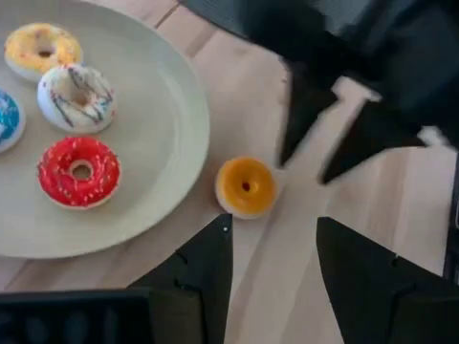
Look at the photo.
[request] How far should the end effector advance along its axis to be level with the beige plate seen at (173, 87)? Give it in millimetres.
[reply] About 178 mm along the axis.
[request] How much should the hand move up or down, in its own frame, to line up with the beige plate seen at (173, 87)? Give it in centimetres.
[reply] It's 3.6 cm up.
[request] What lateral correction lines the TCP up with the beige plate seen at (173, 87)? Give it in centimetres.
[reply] From here, 7.8 cm left.
